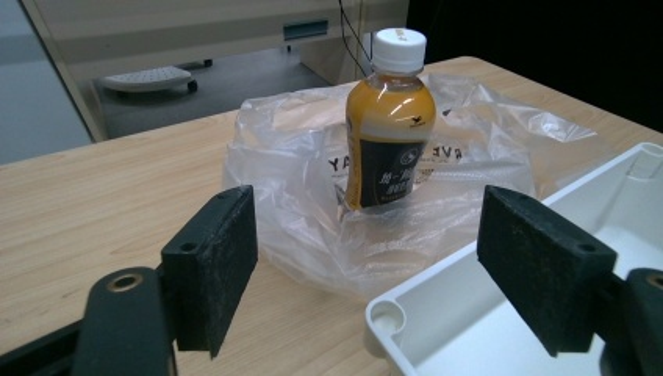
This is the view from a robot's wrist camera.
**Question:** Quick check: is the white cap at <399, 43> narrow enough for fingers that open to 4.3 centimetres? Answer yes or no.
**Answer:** yes

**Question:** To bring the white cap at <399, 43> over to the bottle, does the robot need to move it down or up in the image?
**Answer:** down

